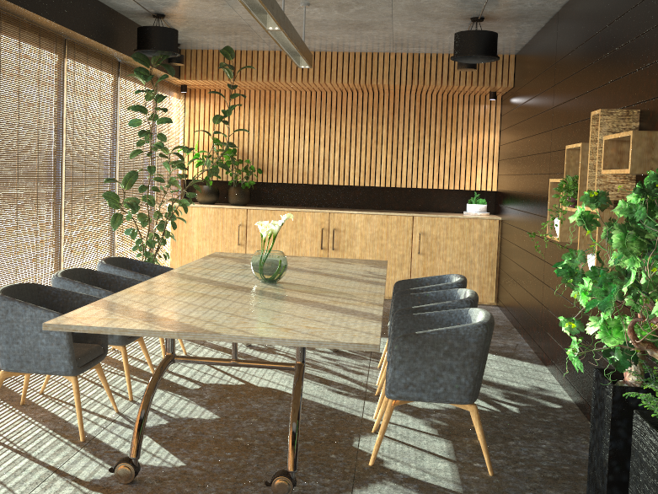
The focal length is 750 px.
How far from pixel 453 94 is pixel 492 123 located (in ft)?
2.38

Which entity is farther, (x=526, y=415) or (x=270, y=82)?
(x=270, y=82)

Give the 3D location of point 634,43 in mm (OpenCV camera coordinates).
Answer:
(2020, -1346, 4965)

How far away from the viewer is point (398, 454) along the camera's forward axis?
490cm

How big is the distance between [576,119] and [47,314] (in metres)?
4.58

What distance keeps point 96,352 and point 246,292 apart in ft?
3.70

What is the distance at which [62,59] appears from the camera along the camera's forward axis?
735 cm

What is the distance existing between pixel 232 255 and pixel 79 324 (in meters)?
3.68

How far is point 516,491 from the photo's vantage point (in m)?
4.43

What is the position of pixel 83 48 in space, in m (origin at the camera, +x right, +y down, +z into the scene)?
(-2.61, -2.11, 7.80)

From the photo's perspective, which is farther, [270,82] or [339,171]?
[339,171]

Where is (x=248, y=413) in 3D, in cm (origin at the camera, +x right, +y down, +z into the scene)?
(-60, 123, 557)

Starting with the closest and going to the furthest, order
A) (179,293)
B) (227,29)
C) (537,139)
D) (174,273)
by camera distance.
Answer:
1. (179,293)
2. (174,273)
3. (537,139)
4. (227,29)

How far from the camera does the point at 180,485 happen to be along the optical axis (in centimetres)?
426

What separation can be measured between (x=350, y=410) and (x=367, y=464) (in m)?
1.06

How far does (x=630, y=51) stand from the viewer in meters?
5.05

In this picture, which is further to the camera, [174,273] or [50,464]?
[174,273]

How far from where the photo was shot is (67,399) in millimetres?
5704

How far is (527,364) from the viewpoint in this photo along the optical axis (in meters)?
7.47

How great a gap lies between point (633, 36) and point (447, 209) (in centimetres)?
671

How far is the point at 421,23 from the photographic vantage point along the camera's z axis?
26.9ft

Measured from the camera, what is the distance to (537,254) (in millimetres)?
8053

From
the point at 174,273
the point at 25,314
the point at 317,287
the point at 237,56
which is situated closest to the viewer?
the point at 25,314
